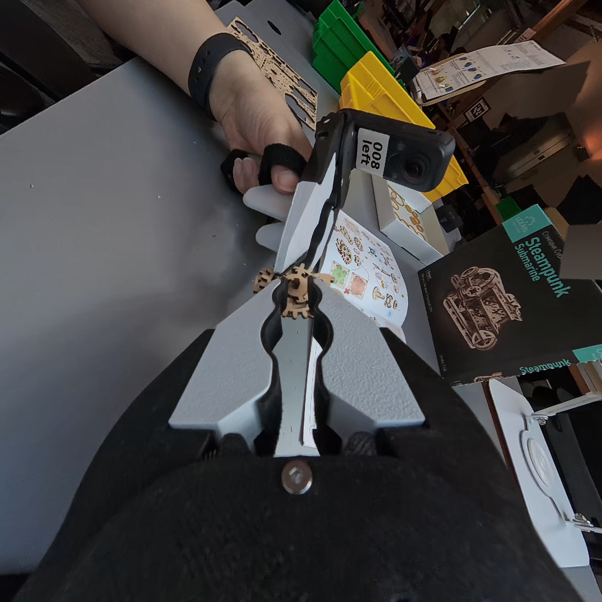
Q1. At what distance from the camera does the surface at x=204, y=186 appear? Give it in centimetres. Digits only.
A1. 23.4

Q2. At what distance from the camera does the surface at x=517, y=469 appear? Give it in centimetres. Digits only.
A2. 34.5

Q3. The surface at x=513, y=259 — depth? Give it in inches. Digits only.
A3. 12.6

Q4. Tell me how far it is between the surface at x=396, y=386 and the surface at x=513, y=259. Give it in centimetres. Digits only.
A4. 35.2

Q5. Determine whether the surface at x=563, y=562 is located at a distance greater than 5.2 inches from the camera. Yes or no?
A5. Yes

